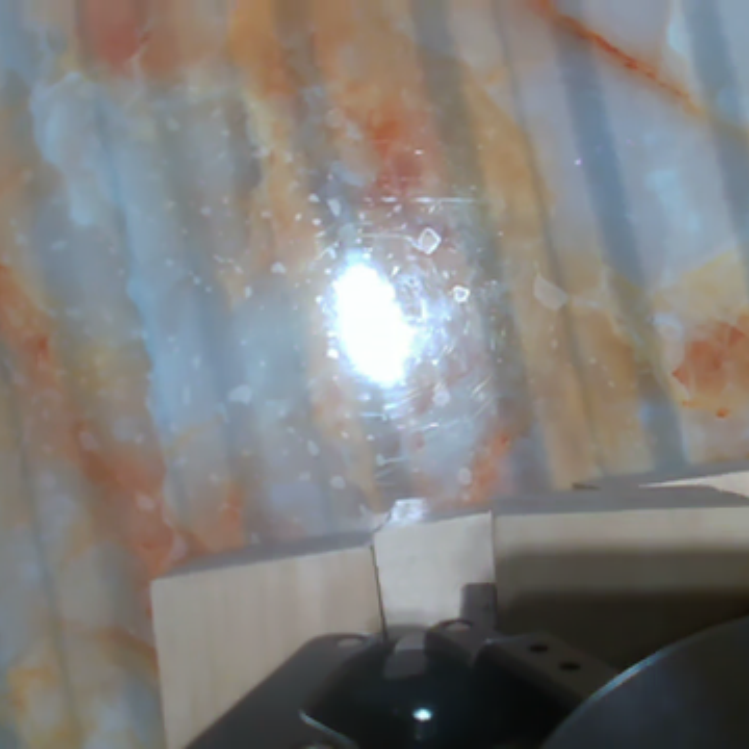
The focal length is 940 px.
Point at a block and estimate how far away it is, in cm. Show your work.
Location: (244, 604)
Edge pixels: (159, 657), (381, 620)
Size in the image = √((381 - 159)² + (657 - 620)²) = 225 px
Actual size ≈ 5.8 cm
Distance = focal length · actual size / size in the image = 940 · 5.8 / 225 = 24.2 cm
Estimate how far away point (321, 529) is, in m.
0.30
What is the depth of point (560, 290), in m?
0.31
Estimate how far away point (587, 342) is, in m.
0.31
